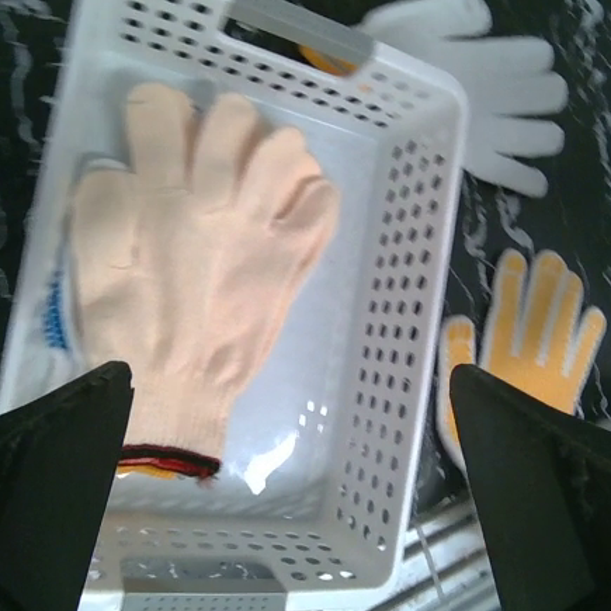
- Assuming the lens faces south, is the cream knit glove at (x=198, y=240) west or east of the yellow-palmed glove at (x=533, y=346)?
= east
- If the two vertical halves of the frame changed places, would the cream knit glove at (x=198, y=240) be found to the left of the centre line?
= no
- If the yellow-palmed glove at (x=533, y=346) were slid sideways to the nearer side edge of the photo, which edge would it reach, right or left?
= right
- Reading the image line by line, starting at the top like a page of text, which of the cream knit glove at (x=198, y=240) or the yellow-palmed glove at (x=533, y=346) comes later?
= the yellow-palmed glove
